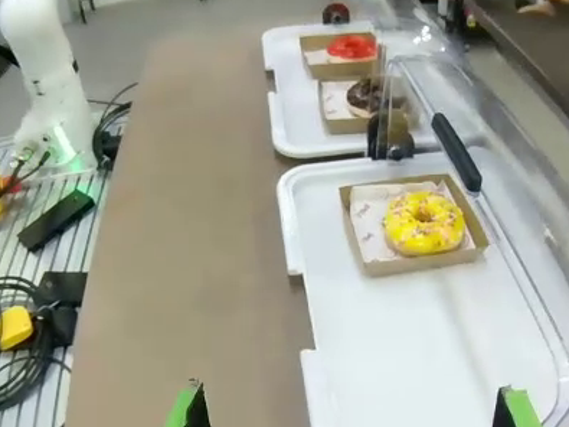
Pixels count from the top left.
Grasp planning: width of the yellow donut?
9.2 cm

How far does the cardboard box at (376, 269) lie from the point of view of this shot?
55.8 cm

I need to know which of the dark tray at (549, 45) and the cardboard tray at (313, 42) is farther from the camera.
the cardboard tray

